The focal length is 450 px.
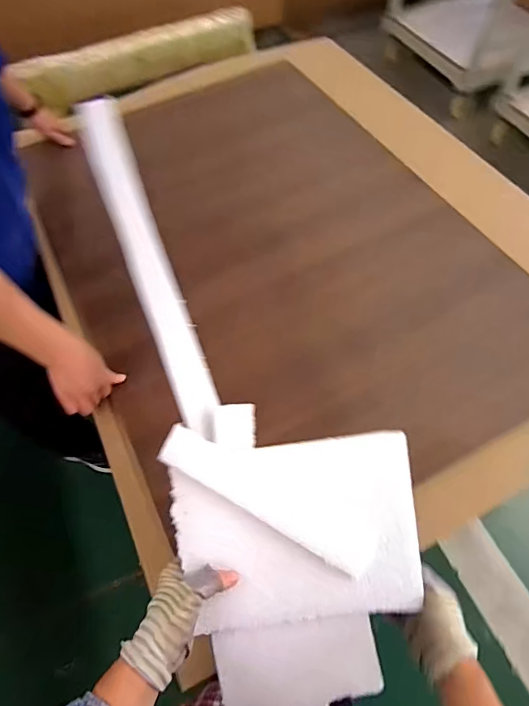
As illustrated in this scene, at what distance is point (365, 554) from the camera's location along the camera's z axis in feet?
1.596

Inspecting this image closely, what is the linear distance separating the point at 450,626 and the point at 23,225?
89.2 cm

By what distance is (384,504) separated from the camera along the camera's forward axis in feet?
1.624

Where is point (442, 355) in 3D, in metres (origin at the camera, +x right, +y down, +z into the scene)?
(0.280, 0.004, 0.713)

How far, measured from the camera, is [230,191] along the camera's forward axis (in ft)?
3.295

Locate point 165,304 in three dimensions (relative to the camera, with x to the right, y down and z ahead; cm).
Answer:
(-11.9, -5.9, 54.5)

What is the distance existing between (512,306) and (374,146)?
57.3 cm

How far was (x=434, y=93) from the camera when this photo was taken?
2.466 meters

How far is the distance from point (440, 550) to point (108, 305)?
114.2 cm

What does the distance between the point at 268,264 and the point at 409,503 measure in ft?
1.651

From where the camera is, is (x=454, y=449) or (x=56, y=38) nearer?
(x=454, y=449)

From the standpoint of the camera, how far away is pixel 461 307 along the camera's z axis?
2.381ft

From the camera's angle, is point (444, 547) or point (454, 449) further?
point (444, 547)

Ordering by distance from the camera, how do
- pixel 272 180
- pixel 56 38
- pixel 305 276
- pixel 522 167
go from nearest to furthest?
pixel 305 276
pixel 272 180
pixel 56 38
pixel 522 167

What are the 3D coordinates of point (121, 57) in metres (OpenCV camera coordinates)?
(-0.445, -0.922, 1.410)

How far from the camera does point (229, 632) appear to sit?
481mm

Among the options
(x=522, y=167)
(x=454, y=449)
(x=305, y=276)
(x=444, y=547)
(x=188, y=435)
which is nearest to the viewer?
(x=188, y=435)

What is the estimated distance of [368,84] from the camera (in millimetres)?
1244

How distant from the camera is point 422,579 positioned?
50.3 cm

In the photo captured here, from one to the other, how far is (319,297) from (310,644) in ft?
1.680

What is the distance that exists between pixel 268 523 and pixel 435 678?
0.225 metres

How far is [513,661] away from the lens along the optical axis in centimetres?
125.3

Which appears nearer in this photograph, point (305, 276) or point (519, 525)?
point (305, 276)
